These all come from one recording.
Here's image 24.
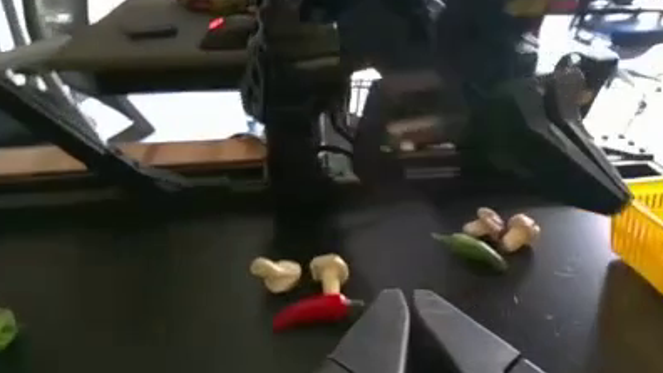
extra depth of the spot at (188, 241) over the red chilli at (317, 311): 10.9 centimetres
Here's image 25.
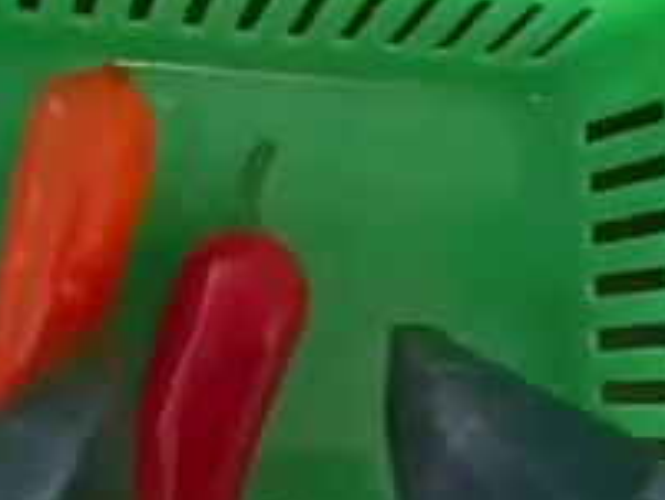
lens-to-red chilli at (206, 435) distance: 12.5 centimetres
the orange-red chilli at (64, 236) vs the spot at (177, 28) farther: the spot at (177, 28)
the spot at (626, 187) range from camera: 15.7 centimetres
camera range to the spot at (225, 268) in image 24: 44.0 centimetres
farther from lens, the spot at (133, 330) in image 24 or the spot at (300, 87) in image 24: the spot at (300, 87) in image 24
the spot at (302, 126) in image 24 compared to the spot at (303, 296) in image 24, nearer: the spot at (303, 296) in image 24
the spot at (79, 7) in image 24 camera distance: 155.7 centimetres
